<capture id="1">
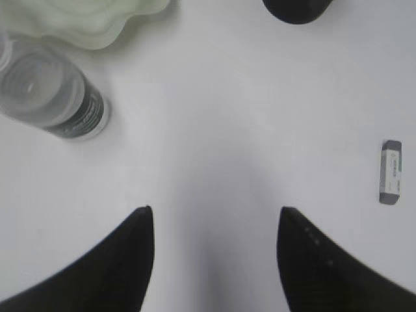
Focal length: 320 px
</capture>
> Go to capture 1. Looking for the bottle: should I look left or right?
left
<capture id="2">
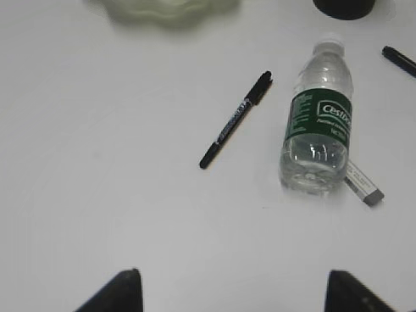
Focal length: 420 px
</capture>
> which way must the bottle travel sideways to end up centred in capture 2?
left
